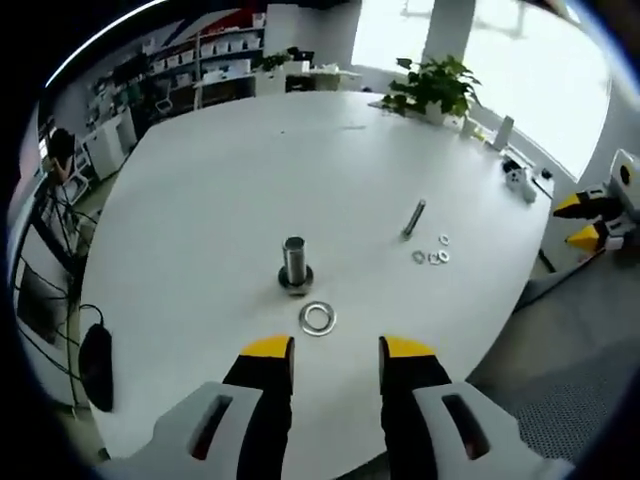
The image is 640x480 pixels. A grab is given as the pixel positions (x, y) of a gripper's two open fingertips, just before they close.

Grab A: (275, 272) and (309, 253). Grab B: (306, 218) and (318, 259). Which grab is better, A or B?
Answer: A

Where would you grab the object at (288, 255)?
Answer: [[273, 269], [317, 267]]

